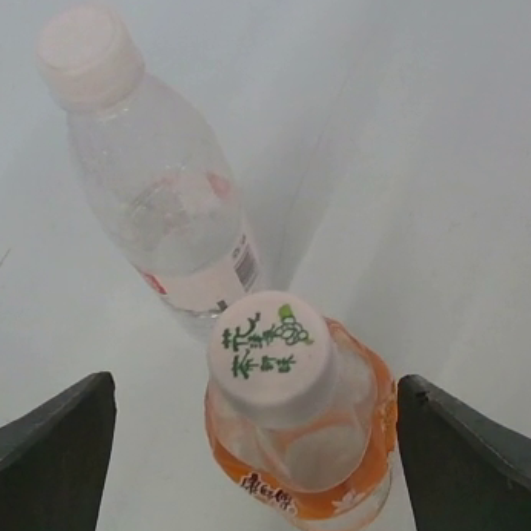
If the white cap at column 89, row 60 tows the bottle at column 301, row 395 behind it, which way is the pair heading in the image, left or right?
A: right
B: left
B: left
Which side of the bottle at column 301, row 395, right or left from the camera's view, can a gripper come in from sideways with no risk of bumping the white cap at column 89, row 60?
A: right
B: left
A: right
